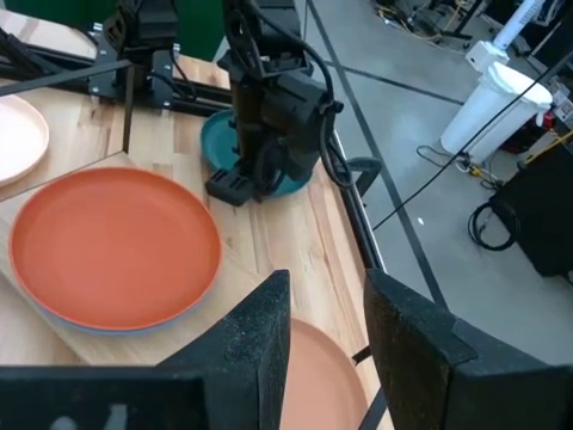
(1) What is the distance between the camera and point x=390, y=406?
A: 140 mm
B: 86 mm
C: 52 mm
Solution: B
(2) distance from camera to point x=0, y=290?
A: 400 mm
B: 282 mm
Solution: A
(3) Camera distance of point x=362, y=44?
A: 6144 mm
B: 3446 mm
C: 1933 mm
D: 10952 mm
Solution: B
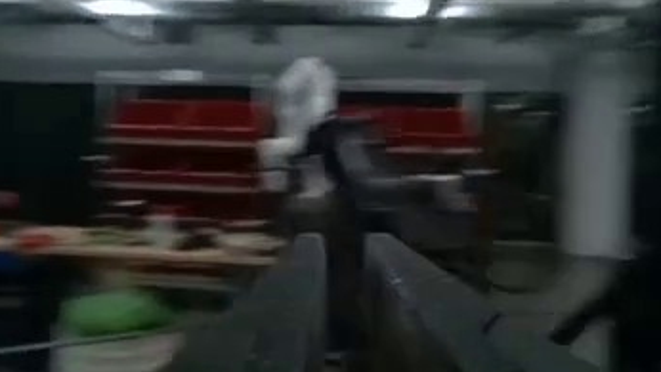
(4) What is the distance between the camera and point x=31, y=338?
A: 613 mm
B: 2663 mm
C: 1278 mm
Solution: B
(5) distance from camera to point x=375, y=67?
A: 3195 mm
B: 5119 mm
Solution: B
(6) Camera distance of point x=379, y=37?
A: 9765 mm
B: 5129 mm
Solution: B
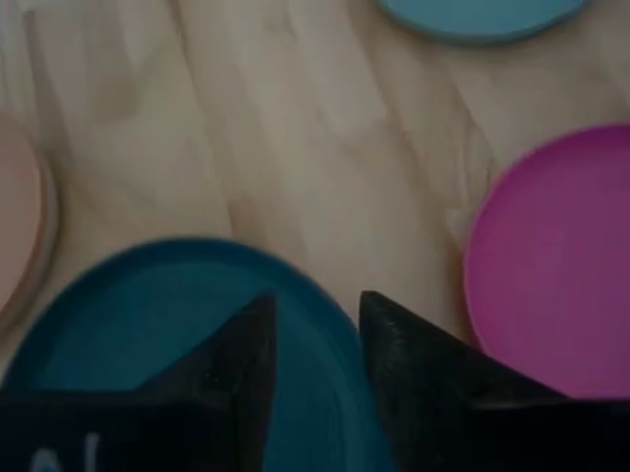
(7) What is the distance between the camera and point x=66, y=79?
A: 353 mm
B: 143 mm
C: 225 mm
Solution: A
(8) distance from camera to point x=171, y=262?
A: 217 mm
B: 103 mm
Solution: A
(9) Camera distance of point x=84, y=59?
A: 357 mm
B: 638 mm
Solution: A
